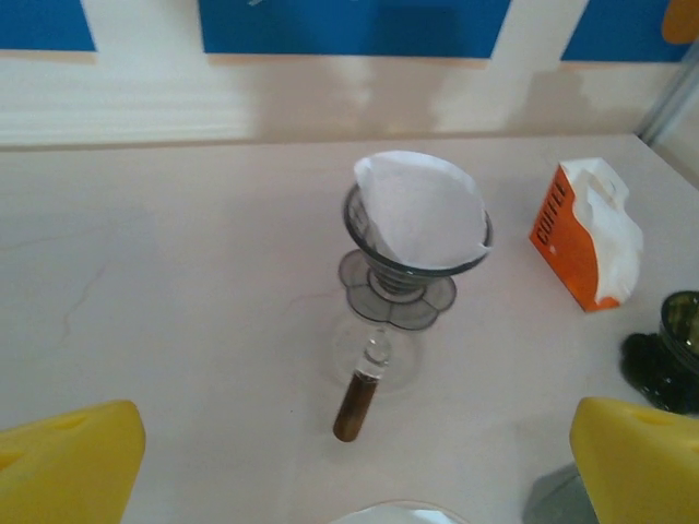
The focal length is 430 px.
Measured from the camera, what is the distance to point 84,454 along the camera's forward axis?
0.075 m

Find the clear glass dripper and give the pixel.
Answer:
(410, 257)

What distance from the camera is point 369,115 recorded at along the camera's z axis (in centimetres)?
67.4

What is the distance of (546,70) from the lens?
0.690 m

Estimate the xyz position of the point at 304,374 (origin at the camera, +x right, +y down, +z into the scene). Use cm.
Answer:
(-4.4, 10.8, 41.0)

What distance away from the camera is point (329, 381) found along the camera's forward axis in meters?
0.408

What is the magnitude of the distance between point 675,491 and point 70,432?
0.327 ft

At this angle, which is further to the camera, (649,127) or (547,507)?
(649,127)

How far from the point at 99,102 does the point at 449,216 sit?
1.688 ft

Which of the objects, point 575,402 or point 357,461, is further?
point 575,402

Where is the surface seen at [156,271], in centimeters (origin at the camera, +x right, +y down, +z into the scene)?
(-21.2, 1.1, 46.9)

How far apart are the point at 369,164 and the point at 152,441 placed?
0.940ft

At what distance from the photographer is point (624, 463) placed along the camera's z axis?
77 millimetres

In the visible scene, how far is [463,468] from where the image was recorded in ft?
1.214

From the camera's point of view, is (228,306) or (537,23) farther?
(537,23)

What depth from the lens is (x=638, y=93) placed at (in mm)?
773

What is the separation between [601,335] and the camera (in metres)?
0.484
